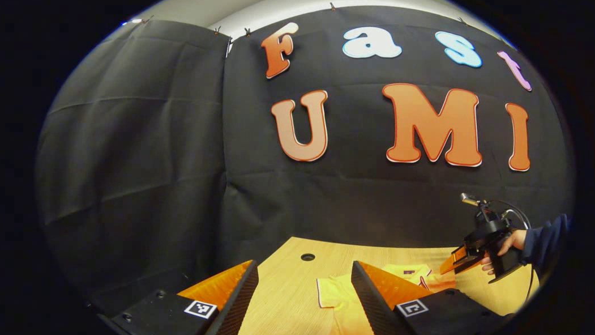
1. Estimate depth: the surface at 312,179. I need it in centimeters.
76.7 centimeters or so.
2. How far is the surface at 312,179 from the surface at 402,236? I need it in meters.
0.491 meters or so.
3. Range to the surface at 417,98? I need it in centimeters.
It's about 52.2 centimeters away.
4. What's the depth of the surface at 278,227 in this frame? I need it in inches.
It's about 34.4 inches away.
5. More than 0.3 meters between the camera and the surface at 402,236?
Yes
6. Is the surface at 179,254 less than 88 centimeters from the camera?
Yes
